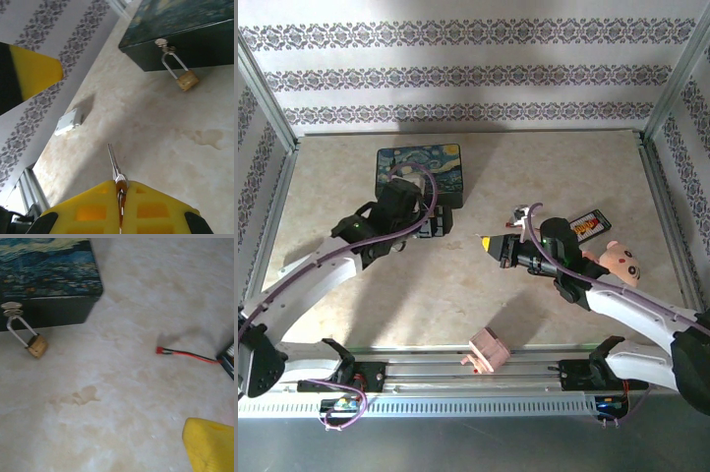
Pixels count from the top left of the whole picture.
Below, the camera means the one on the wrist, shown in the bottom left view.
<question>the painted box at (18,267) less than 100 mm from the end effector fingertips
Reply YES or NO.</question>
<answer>NO</answer>
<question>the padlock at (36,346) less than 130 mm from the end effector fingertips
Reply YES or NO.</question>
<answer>NO</answer>
